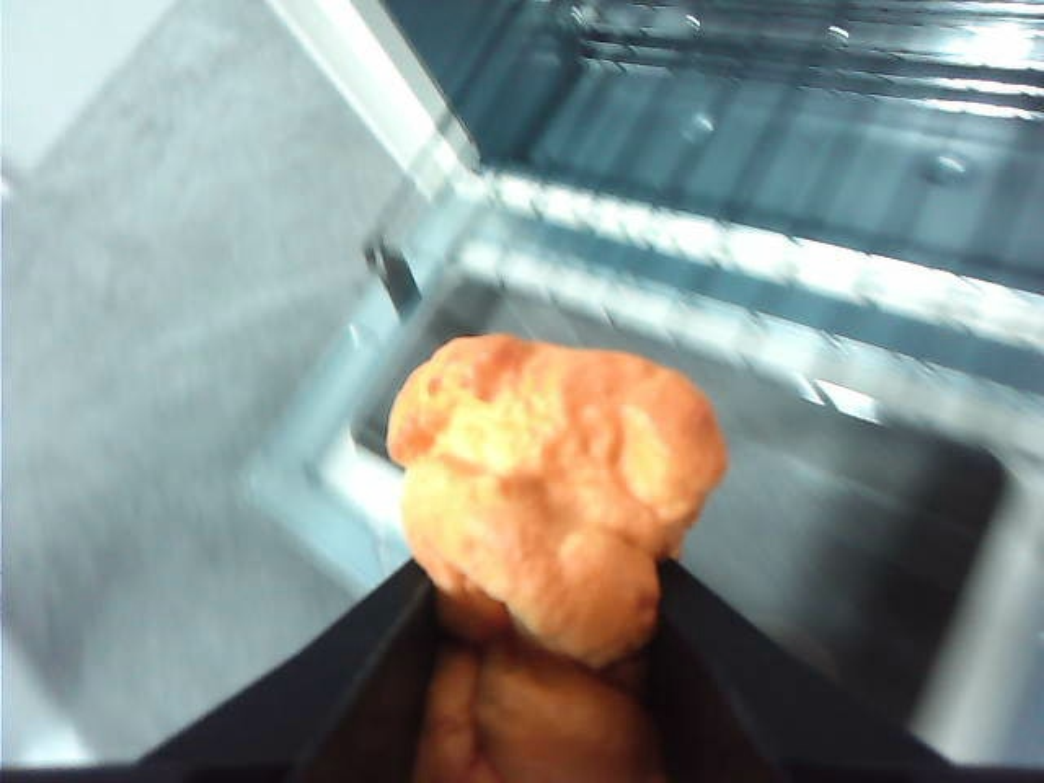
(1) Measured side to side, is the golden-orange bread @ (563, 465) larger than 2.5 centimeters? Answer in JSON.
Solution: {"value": true}
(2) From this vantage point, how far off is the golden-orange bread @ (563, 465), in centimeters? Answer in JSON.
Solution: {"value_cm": 9.8}
